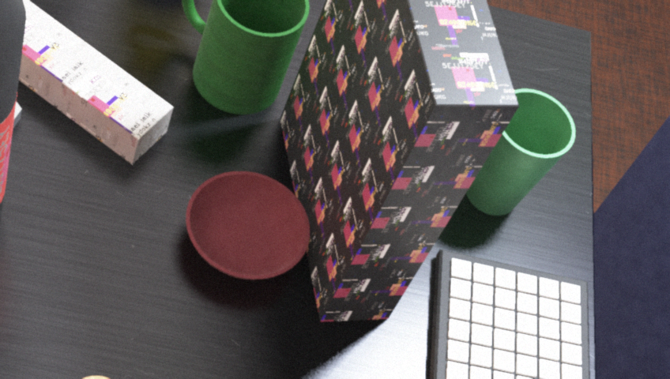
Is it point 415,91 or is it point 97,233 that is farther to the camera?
point 97,233

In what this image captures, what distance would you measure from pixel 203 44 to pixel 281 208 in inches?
6.02

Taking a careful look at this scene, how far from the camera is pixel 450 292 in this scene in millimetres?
1114

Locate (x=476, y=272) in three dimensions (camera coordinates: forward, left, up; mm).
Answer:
(1131, -115, -67)

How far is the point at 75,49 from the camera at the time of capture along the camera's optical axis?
1.124 m

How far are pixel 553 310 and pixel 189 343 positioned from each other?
0.982 feet

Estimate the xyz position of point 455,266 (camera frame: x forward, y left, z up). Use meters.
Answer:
(1.129, -0.098, -0.062)

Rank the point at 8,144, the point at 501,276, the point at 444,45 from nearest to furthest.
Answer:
the point at 444,45 < the point at 8,144 < the point at 501,276

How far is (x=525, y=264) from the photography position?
117.0cm

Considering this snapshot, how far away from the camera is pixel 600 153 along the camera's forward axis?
2.535 meters

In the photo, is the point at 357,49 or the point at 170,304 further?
the point at 170,304

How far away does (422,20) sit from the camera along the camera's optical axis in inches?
35.19

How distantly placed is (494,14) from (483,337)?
0.364 metres

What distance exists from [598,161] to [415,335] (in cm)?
148.9

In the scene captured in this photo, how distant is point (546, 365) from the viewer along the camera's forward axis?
1.099m

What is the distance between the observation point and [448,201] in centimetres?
96.2

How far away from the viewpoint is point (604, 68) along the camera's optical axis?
265.8cm
